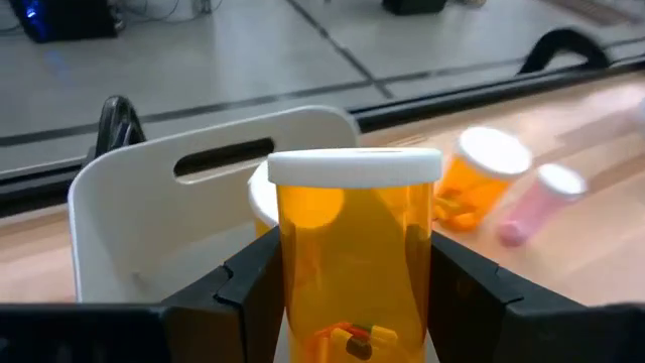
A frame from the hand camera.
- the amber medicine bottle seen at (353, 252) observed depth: 80mm
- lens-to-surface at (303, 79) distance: 2087mm
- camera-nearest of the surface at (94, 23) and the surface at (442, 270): the surface at (442, 270)
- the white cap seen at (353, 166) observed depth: 73mm
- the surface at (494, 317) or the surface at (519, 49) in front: the surface at (494, 317)
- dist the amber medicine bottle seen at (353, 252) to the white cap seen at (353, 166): 22mm
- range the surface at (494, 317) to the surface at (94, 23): 2682mm
